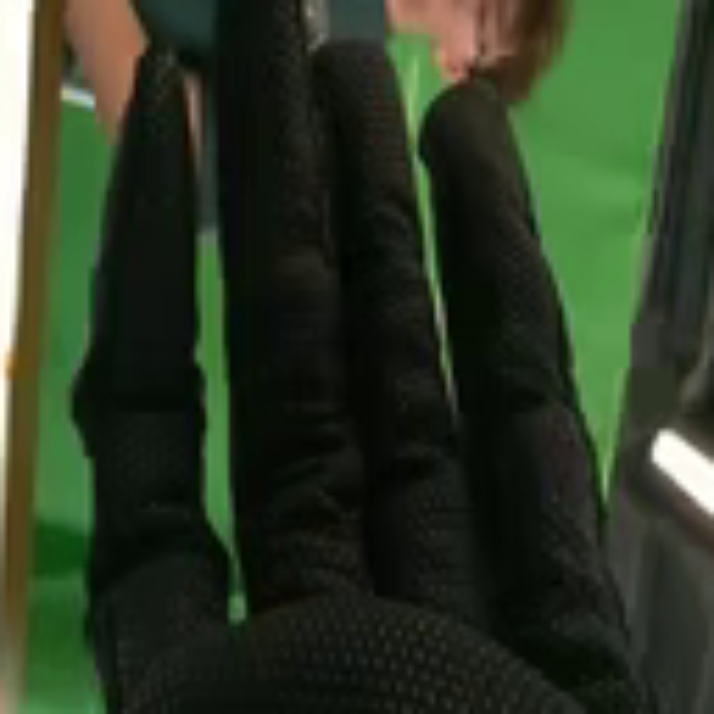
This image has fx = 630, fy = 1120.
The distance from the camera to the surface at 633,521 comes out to 2.8 m.
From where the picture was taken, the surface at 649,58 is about 1.5 m away.
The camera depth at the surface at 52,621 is 1.6 m.
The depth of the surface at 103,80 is 0.8 m.
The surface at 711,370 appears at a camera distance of 2.7 m.
